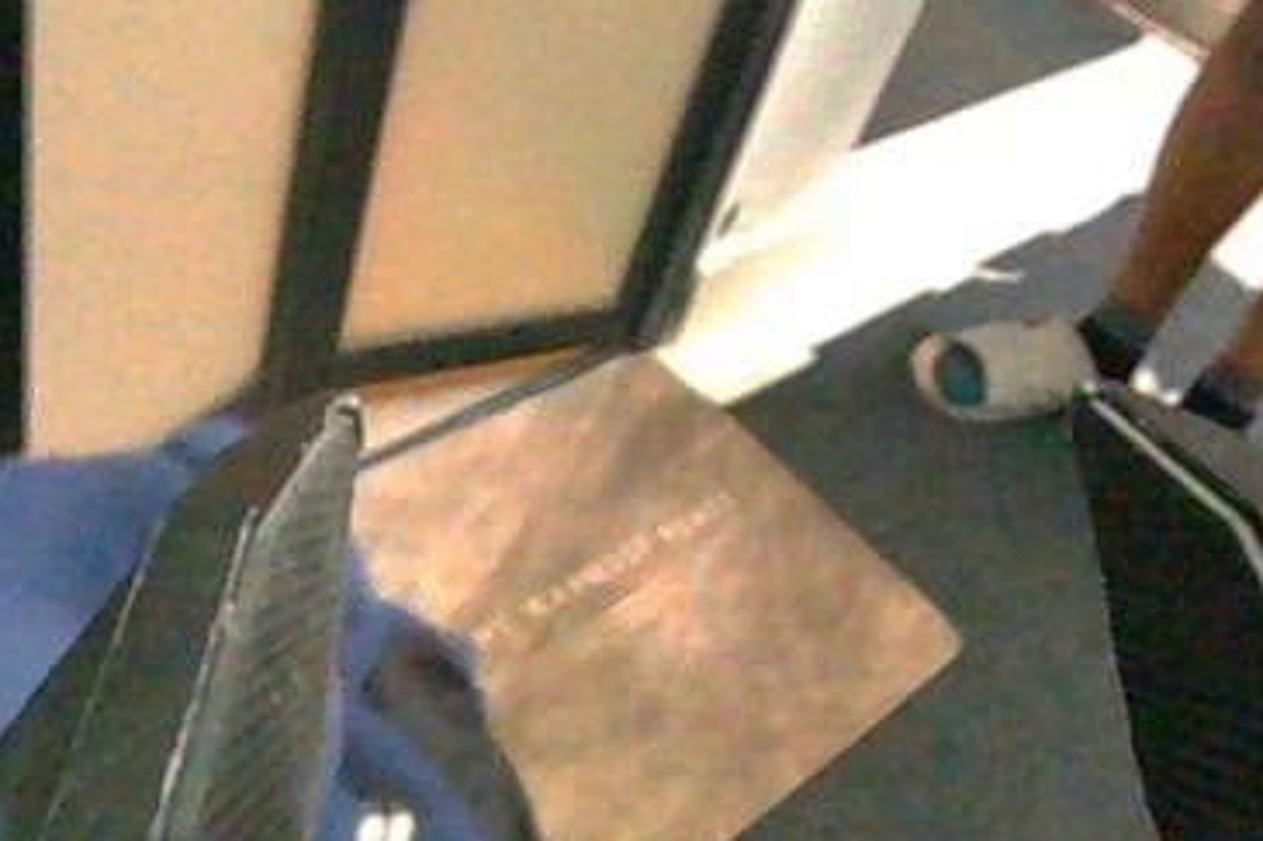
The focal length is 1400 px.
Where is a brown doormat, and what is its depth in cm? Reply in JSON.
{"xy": [662, 641], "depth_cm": 98.4}
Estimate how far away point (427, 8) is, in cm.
86.5
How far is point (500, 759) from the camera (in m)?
0.312
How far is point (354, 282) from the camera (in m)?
0.983
